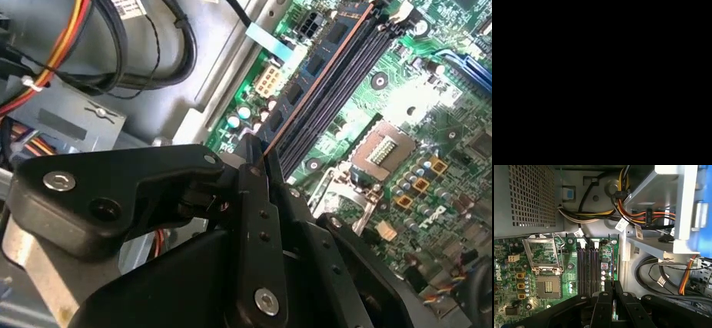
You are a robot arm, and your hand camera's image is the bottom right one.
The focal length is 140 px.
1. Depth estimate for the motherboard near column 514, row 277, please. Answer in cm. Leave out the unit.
22.7
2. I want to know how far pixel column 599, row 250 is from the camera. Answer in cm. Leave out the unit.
22.2
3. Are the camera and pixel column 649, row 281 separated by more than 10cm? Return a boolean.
True
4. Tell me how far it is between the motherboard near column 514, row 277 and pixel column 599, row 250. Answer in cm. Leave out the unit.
15.3
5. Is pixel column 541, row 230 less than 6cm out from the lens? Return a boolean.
False
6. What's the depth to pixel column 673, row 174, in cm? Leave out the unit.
7.3
